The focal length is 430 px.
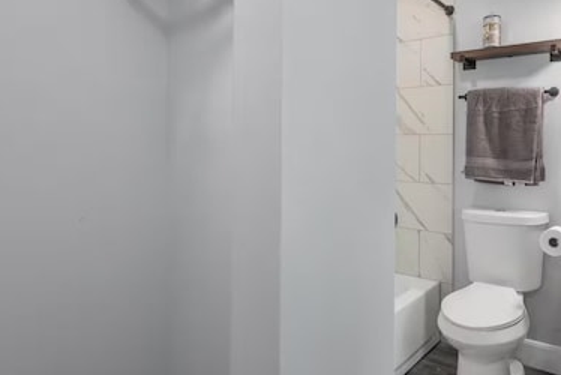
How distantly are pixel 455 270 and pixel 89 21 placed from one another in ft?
7.43

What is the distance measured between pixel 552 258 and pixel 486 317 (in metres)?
0.66

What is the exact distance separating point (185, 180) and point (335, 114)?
3.03 ft

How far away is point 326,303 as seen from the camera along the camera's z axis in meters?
0.73

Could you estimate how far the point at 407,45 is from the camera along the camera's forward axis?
257 centimetres

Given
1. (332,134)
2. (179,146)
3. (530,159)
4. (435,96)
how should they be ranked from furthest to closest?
(435,96) → (530,159) → (179,146) → (332,134)

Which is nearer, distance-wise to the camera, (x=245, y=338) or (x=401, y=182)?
(x=245, y=338)

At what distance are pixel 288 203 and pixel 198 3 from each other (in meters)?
1.04

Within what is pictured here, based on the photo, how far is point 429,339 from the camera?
101 inches

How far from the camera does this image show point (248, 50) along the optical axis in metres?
0.66

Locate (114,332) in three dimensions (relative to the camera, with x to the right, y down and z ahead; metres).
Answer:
(-0.51, 0.45, 1.53)

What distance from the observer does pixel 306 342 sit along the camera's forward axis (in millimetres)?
699

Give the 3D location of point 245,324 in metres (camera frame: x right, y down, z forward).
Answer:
(-0.05, 0.21, 0.71)

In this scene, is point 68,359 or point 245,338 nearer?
point 245,338

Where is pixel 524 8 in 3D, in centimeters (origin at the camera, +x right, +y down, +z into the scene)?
(137, -101, 214)

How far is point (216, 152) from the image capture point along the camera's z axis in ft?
4.63

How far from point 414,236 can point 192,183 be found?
166 cm

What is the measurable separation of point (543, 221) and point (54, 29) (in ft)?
7.48

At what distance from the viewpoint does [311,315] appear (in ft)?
2.31

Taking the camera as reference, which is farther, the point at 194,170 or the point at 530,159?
the point at 530,159

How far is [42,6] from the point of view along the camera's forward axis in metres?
1.27

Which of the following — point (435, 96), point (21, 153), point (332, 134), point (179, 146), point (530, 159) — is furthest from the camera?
point (435, 96)

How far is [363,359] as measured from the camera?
0.85 meters
